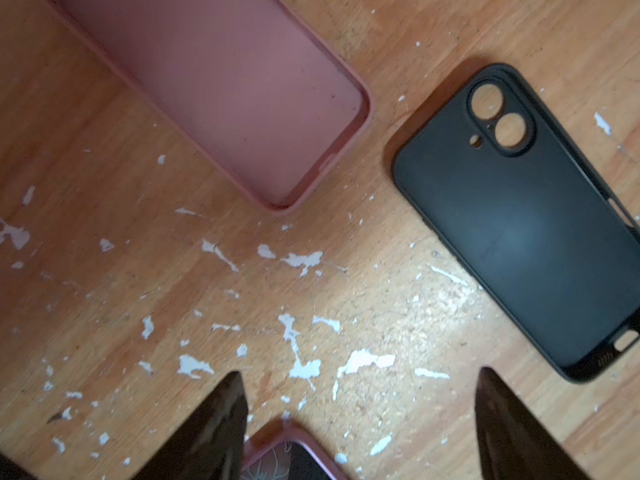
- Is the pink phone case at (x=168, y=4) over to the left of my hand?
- Yep
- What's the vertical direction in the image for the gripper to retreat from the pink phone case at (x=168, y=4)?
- Down
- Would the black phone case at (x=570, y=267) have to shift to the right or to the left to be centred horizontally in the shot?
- Left
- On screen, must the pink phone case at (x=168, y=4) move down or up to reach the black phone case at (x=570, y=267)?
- Down
